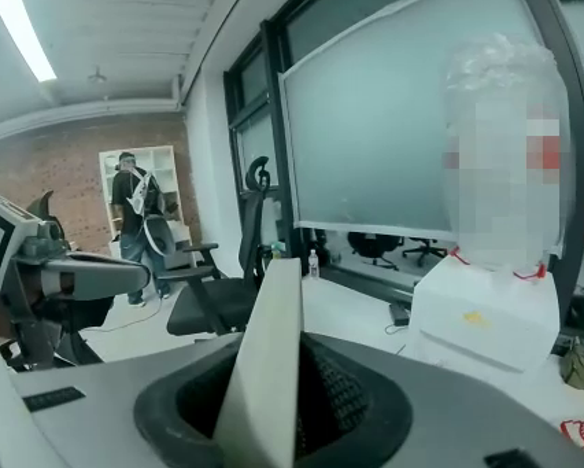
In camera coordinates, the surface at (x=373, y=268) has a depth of 1.34 m.
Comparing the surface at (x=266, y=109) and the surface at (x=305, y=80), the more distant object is the surface at (x=266, y=109).
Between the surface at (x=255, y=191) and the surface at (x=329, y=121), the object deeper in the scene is the surface at (x=329, y=121).
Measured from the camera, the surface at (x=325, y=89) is 1.21 m away.
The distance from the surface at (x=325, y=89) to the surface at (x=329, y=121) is 0.22 m.
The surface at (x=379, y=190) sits 1.12 m from the camera.
